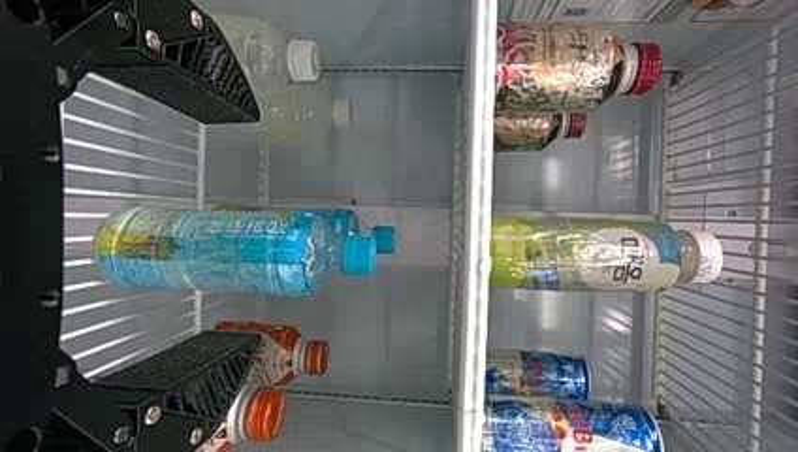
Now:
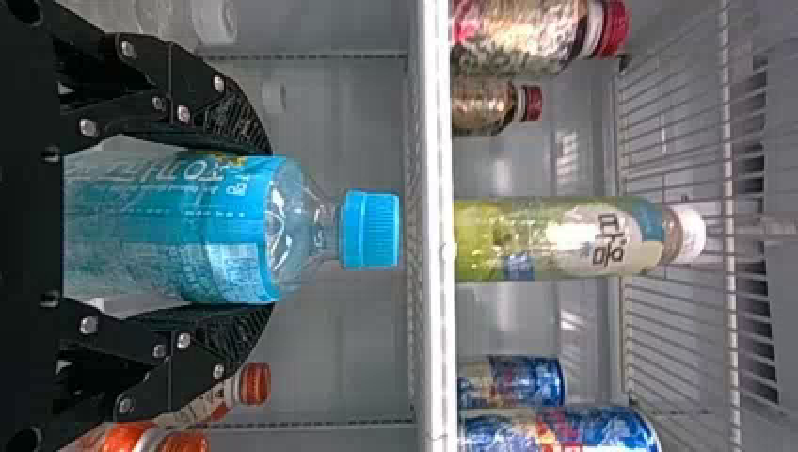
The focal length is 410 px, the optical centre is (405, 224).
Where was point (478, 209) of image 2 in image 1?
[514, 228]
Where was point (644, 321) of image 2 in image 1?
[677, 330]
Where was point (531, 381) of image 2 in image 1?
[558, 376]
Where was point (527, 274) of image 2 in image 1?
[554, 284]
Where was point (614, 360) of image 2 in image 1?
[646, 365]
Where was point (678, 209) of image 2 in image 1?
[699, 236]
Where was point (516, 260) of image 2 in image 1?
[544, 273]
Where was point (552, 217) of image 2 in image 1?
[579, 238]
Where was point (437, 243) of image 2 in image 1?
[476, 258]
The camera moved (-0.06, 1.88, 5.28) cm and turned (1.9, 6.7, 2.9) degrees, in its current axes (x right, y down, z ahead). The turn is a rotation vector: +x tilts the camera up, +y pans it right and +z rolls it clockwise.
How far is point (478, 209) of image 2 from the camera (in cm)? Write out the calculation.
Match in image 1: (514, 228)
Lens distortion: small
With the camera's turn undone = (514, 228) rotated by (-1.9, -6.7, -2.9) degrees = (464, 237)
Disparity in y = 237 - 209 = 28 px
Pixels from centre = 237 - 224 = 13 px
Depth = (focal length * move down - pixels from centre * move ahead) / disparity = (410 * 1.88 - 13 * 5.28) / 28 = (770.8 - 68.64) / 28 = 702.16 / 28 = 25.1 cm
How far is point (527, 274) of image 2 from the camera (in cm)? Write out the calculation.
Match in image 1: (554, 284)
Lens distortion: small
With the camera's turn undone = (554, 284) rotated by (-1.9, -6.7, -2.9) degrees = (505, 289)
Disparity in x = 505 - 527 = -22 px
Pixels from centre = 505 - 405 = 100 px
Depth = (focal length * move right - pixels from centre * move ahead) / disparity = (410 * (-0.06) - 100 * 5.28) / (-22) = (-24.6 - 528) / (-22) = -552.6 / (-22) = 25.1 cm
